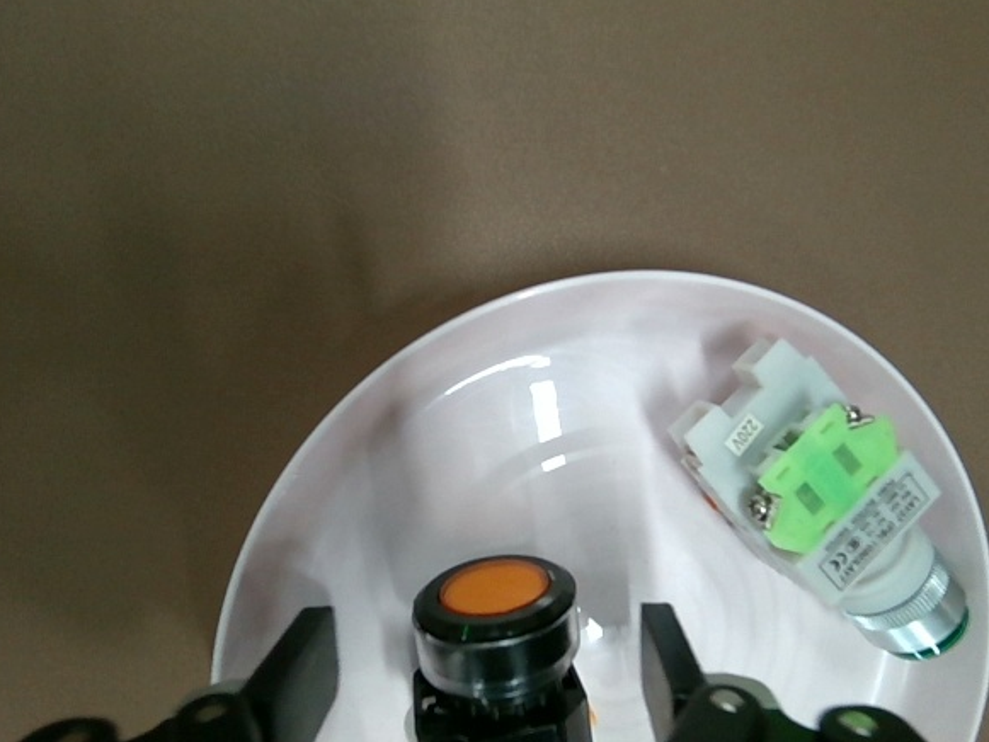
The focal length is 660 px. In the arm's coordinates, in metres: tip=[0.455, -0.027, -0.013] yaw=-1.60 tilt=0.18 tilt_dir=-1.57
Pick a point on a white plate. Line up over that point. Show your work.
White plate: pixel (509, 434)
Going straight down, the gripper lands at: (486, 630)
Error right in the picture ≈ 0.006 m
Error up in the picture ≈ 0.051 m
Picture right, in the arm's axes = (cos(yaw), sin(yaw)) = (cos(-1.60), sin(-1.60)) = (-0.029, -1.000)
Picture up, in the arm's axes = (-sin(yaw), cos(yaw)) = (1.000, -0.029)
Move = error right × picture right + error up × picture up = 0.006 × (-0.029, -1.000) + 0.051 × (1.000, -0.029) = (0.051, -0.007) m
Target = tip + move = (0.455, -0.027) + (0.051, -0.007) = (0.506, -0.034) m
Length of the move = √(0.051² + (-0.007)²) = 0.051 m
Lined up already (within 0.02 m)? 0.051 ≥ 0.02, so no
